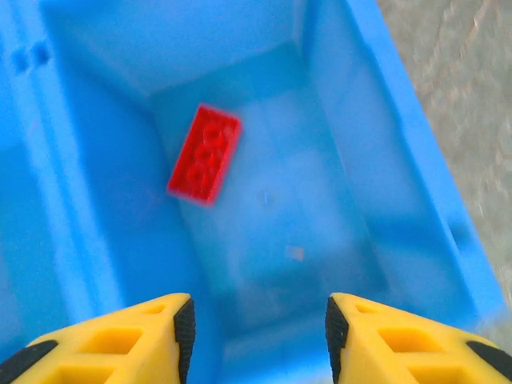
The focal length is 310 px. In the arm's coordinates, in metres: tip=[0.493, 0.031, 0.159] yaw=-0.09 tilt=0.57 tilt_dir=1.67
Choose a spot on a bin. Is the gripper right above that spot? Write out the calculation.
Bin: pixel (384, 120)
Where the gripper would land: (282, 256)
Error right in the picture ~ 0.051 m
Error up in the picture ~ 0.070 m
Picture right, in the arm's axes = (cos(yaw), sin(yaw)) = (cos(-0.09), sin(-0.09)) = (0.996, -0.090)
Picture up, in the arm's axes = (-sin(yaw), cos(yaw)) = (0.090, 0.996)
Move = error right * picture right + error up * picture up = 0.051 * (0.996, -0.090) + 0.070 * (0.090, 0.996) = (0.057, 0.065) m
Goal = tip + move = (0.493, 0.031) + (0.057, 0.065) = (0.550, 0.096) m
Length of the move = sqrt(0.057**2 + 0.065**2) = 0.086 m
Lined up (within 0.02 m)? 0.086 >= 0.02, so no
